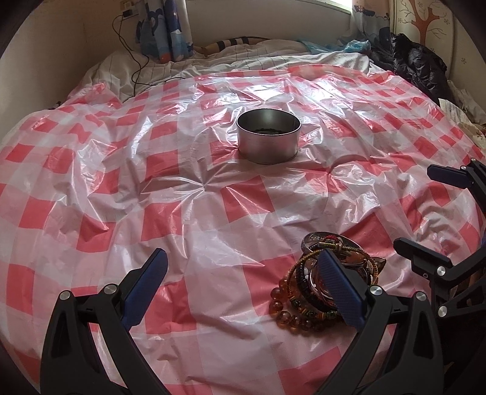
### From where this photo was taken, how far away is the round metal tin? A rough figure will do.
9 in

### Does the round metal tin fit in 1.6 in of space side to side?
nope

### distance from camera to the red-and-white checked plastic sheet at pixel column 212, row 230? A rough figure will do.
8 in

